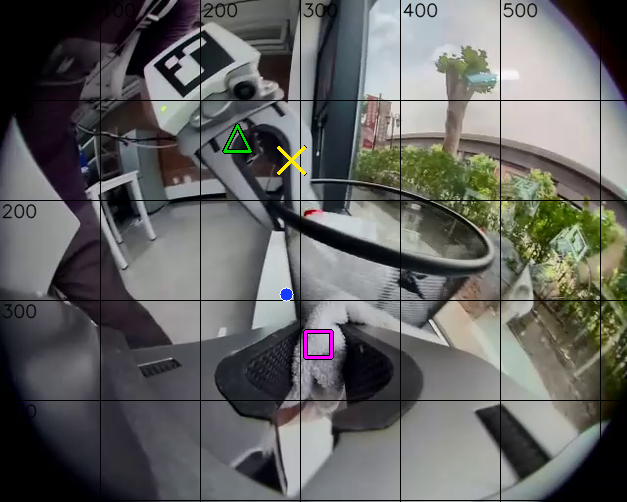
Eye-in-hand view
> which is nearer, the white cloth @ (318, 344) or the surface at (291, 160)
The white cloth @ (318, 344)
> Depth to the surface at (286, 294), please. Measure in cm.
35.5 cm
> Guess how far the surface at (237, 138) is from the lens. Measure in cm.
10.2 cm
